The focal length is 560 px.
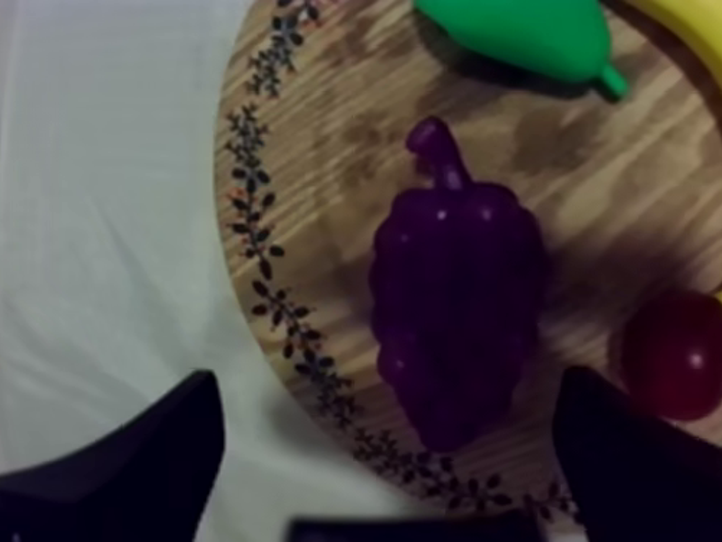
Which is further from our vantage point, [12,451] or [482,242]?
[12,451]

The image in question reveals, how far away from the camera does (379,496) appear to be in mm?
275

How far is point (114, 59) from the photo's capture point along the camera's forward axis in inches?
11.63

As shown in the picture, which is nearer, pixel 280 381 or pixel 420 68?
pixel 420 68

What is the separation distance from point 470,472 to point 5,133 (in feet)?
1.254

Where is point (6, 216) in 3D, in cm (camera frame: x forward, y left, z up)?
(35.1, 26.3, 4.0)

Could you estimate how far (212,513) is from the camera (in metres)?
0.319

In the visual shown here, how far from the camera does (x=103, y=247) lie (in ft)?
1.039

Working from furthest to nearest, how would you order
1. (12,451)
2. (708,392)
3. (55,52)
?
(12,451) > (55,52) > (708,392)

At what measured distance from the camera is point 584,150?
21.5cm

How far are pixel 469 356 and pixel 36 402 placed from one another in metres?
0.345

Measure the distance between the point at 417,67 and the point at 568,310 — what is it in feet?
0.409

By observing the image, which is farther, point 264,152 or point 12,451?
point 12,451

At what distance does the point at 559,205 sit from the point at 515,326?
2.53 inches

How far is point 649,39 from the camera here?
0.197m

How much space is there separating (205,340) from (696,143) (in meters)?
0.263

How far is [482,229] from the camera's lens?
0.609 feet

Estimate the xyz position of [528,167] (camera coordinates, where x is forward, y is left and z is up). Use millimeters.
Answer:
(225, -70, 43)

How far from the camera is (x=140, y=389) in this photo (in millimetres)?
323

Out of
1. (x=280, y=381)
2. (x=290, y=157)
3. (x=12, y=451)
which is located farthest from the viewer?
(x=12, y=451)

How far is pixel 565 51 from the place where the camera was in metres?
0.177

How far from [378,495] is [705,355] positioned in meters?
0.178

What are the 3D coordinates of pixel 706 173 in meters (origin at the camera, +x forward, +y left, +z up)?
(0.197, -0.144, 0.041)
